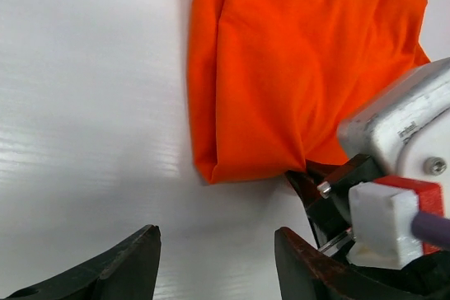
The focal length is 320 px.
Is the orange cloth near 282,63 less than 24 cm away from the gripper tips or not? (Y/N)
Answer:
Y
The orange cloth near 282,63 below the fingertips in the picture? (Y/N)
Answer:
N
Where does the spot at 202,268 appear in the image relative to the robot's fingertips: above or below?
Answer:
below
